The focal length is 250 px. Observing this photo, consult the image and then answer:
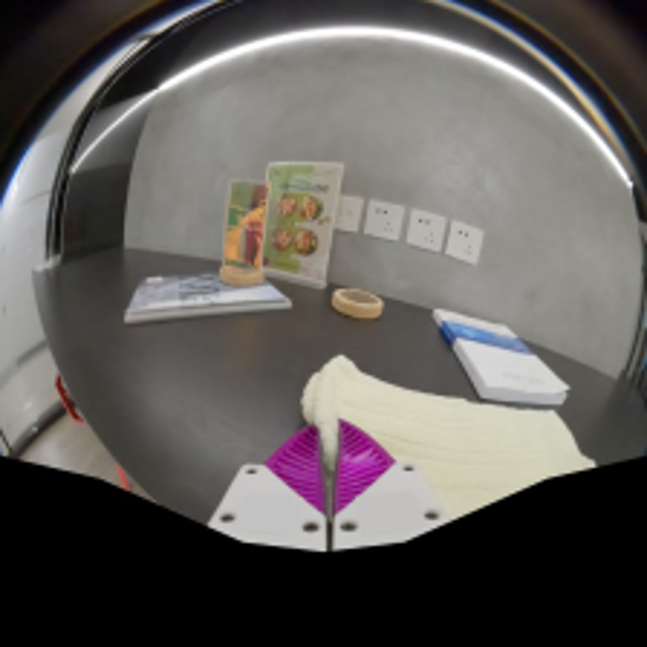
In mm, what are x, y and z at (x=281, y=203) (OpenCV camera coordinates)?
(-106, -299, 579)

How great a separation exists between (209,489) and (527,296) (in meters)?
0.73

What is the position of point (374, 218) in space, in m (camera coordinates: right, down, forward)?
(0.121, -0.252, 0.566)

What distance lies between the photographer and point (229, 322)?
37.3 cm

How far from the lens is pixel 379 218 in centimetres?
56.2

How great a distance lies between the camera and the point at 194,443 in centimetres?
16.4

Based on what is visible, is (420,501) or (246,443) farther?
(246,443)

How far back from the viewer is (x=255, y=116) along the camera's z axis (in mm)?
559

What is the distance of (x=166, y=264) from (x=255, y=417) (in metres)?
0.68

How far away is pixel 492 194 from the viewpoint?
45.0cm

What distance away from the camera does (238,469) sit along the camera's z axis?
153 mm

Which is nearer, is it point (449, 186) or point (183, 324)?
point (183, 324)

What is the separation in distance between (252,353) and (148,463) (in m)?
0.19

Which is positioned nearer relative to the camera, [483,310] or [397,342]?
[397,342]

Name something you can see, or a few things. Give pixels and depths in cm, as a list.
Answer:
- dark table (203, 376): 24.3 cm

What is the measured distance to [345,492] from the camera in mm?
84

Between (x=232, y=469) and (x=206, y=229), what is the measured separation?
2.578 feet

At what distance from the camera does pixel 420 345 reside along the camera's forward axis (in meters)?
0.40
